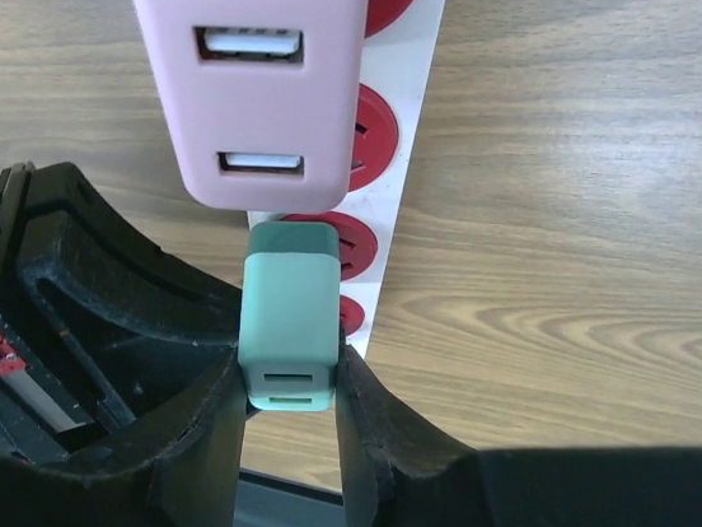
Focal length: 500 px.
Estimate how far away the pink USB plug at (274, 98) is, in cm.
8.7
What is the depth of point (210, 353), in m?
0.16
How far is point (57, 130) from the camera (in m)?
0.25
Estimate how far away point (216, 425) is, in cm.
9.4
